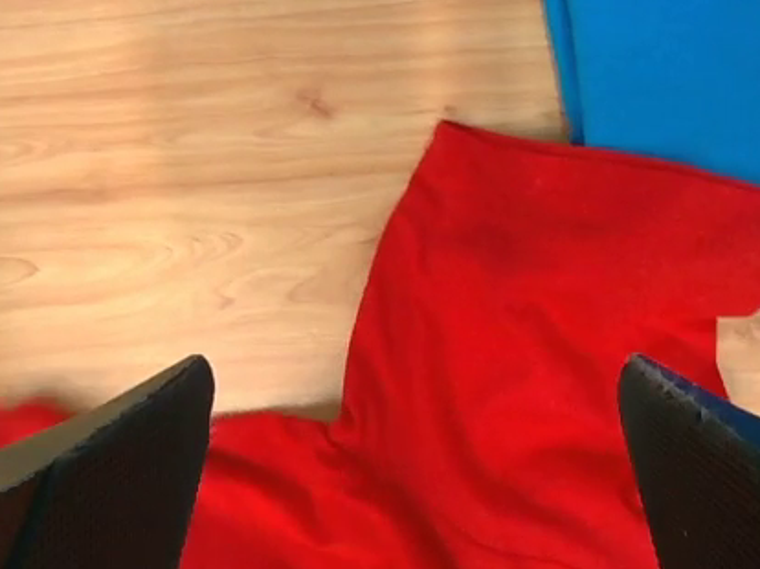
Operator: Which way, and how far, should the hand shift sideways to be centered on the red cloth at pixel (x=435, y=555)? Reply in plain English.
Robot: About 0.007 m right, I think.
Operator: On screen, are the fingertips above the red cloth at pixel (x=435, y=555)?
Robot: Yes.
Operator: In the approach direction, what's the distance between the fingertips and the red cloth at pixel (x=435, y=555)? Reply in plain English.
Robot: Around 0.029 m to go.
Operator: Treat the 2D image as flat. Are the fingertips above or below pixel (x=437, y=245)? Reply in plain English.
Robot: The fingertips appear below pixel (x=437, y=245) in the 2D image.
